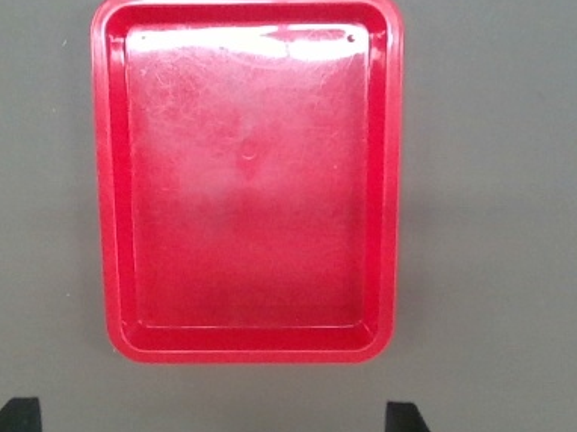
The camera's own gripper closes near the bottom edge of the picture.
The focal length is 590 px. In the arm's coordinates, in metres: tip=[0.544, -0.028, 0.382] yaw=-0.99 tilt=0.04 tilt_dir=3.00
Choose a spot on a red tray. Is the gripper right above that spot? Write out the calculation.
Red tray: pixel (246, 343)
Spot straight below the gripper: (252, 206)
Gap right in the picture ≈ -0.007 m
Gap up in the picture ≈ -0.127 m
Picture right, in the arm's axes = (cos(yaw), sin(yaw)) = (cos(-0.99), sin(-0.99)) = (0.549, -0.836)
Picture up, in the arm's axes = (-sin(yaw), cos(yaw)) = (0.836, 0.549)
Move = gap right × picture right + gap up × picture up = -0.007 × (0.549, -0.836) + (-0.127) × (0.836, 0.549) = (-0.110, -0.064) m
New position = tip + move = (0.544, -0.028) + (-0.110, -0.064) = (0.434, -0.092) m
Length of the move = √((-0.110)² + (-0.064)²) = 0.127 m
Lined up (within 0.02 m)? 0.127 ≥ 0.02, so no
